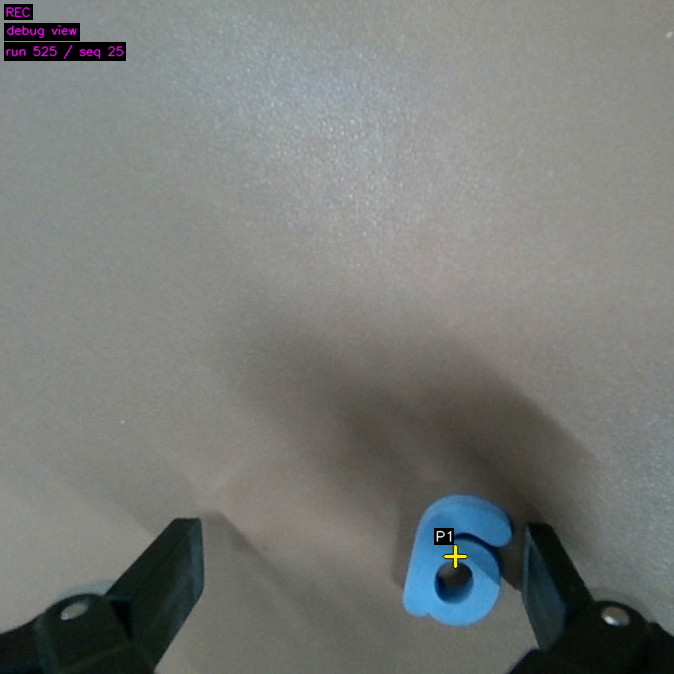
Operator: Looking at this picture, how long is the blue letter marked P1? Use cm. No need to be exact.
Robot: approx. 3 cm
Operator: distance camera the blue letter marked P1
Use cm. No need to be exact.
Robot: approx. 14 cm
